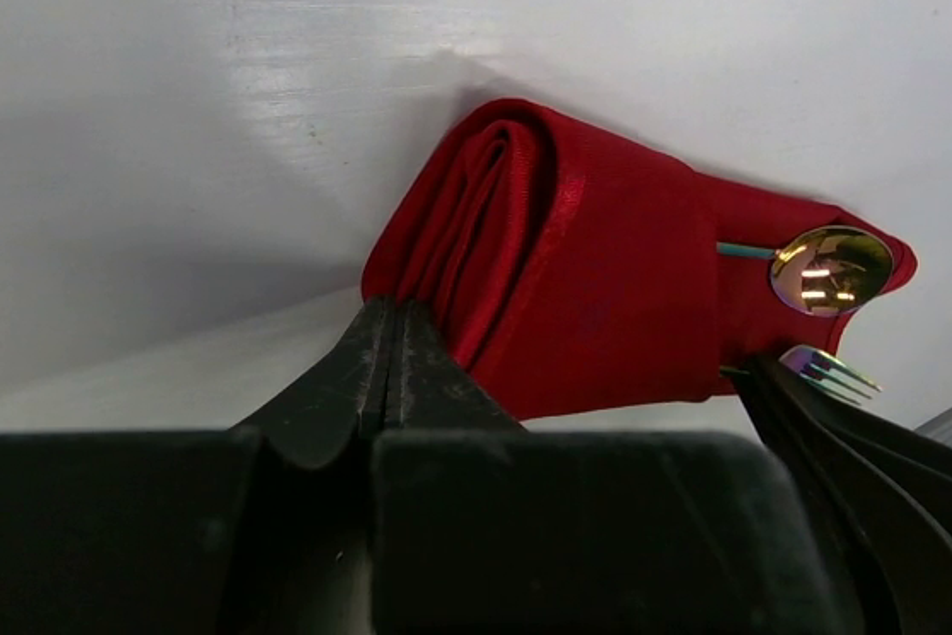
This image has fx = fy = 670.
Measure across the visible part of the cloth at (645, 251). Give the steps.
Actual span ≈ 7.7 cm
Endpoints: (592, 409), (677, 160)
Span in the image = √((677 - 592)² + (409 - 160)²) = 263 px
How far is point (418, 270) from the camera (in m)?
0.150
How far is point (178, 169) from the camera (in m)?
0.120
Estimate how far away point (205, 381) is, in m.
0.149
